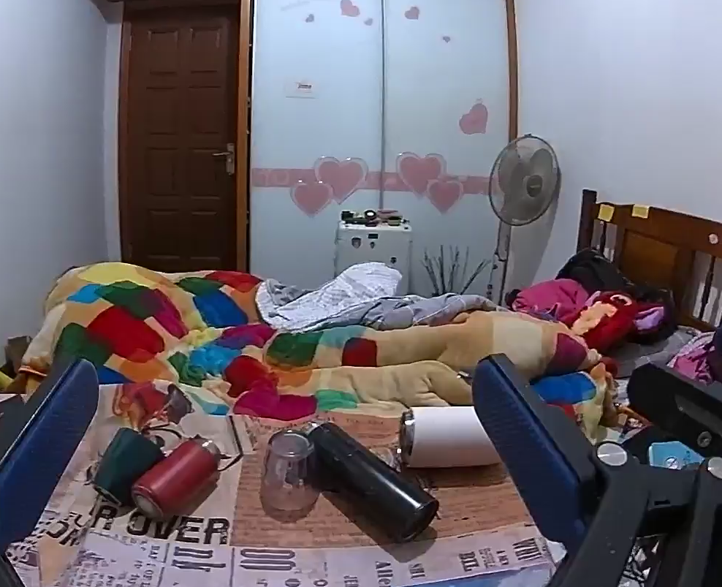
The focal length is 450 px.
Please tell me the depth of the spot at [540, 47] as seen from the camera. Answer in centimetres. 200.8 cm
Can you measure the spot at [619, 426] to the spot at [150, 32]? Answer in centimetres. 327.5 cm
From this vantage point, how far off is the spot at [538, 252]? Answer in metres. 2.286 m
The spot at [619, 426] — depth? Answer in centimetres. 98.9 cm
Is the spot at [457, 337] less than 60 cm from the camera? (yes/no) no
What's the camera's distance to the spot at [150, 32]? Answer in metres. 2.411 m
